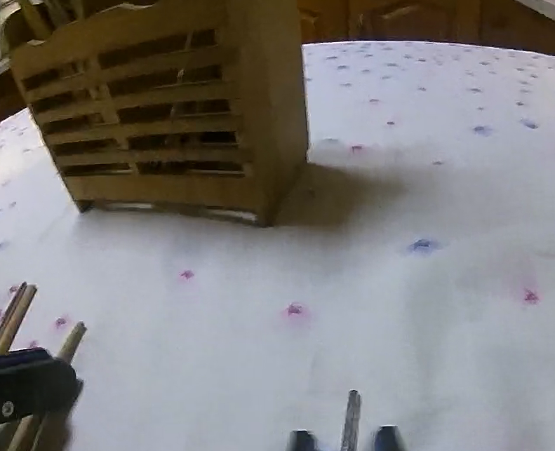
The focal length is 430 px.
Question: Is there a white cloth in view? (Y/N)
Answer: Y

